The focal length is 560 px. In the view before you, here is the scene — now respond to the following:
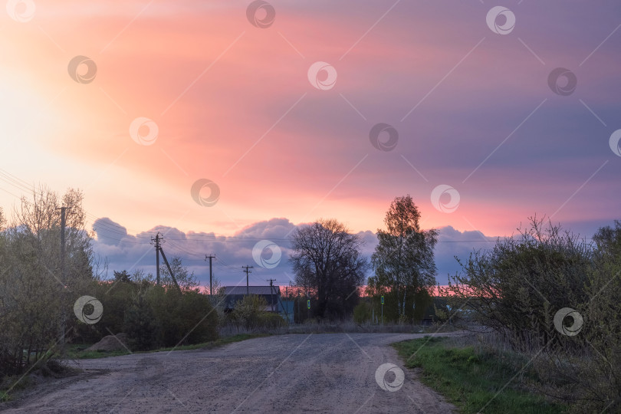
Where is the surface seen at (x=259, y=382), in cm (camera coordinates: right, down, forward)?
(-122, 421, 1334)

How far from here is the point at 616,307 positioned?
8.53m

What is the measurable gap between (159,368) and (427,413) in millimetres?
10325

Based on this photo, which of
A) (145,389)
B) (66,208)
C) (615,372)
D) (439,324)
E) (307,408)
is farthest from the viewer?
(66,208)

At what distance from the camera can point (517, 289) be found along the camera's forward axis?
49.6ft

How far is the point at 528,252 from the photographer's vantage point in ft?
54.6

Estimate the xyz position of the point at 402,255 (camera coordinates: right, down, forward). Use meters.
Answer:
(9.09, 4.79, 54.69)

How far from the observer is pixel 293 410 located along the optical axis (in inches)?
378

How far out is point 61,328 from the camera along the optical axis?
16.0 metres

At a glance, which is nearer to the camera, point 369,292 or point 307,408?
point 307,408

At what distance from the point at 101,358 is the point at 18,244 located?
758cm

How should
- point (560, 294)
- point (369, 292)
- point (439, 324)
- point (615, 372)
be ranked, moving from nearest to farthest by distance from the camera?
point (615, 372), point (560, 294), point (439, 324), point (369, 292)

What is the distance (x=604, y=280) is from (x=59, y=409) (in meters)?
9.60

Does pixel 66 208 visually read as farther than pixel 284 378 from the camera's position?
Yes

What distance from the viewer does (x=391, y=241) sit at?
55750mm

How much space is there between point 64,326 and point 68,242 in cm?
1759

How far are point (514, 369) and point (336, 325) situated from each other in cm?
3358

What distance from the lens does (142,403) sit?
10.5m

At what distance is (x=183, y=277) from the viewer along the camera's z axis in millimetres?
44312

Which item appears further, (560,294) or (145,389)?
(560,294)

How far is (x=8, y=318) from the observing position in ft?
46.6

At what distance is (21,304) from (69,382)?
2.44m

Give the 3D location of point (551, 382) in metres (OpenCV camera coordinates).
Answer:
(4.11, 2.99, 9.48)
